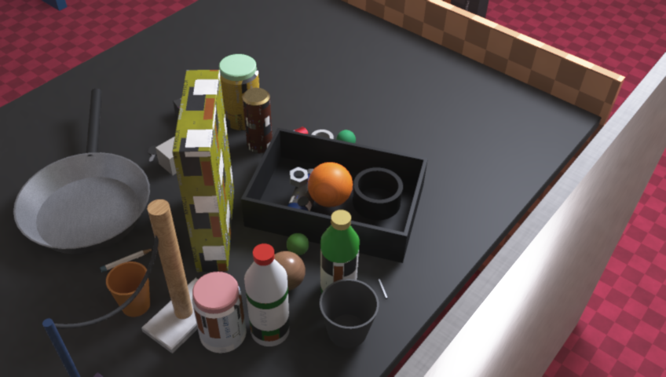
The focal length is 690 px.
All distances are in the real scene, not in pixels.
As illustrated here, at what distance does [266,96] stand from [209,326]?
0.487m

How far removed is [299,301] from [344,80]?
0.616m

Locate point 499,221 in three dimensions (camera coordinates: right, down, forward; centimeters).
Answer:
(31.3, 6.1, 129.4)

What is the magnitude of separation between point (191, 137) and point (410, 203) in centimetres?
48.1

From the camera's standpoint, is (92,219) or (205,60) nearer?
(92,219)

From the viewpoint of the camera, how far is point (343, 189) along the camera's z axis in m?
1.231

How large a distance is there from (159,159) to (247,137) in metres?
0.177

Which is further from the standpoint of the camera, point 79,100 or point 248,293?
point 79,100

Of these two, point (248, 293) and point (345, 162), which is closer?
point (248, 293)

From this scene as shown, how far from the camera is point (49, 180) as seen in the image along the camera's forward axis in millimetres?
1312

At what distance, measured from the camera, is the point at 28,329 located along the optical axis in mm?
1113

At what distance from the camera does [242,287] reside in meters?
1.179

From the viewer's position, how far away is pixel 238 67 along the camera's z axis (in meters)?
1.369

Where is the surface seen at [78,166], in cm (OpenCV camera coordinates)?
(-49.4, -4.4, 133.6)

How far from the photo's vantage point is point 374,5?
1761 millimetres

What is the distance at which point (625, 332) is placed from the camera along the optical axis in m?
1.948

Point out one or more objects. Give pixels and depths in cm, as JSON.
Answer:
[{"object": "cup", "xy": [349, 311], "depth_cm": 113.5}, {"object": "jar", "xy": [236, 85], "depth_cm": 136.4}, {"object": "nut", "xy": [297, 181], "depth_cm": 127.0}, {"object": "ball", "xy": [298, 243], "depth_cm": 120.1}]

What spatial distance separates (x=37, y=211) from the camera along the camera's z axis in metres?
1.281
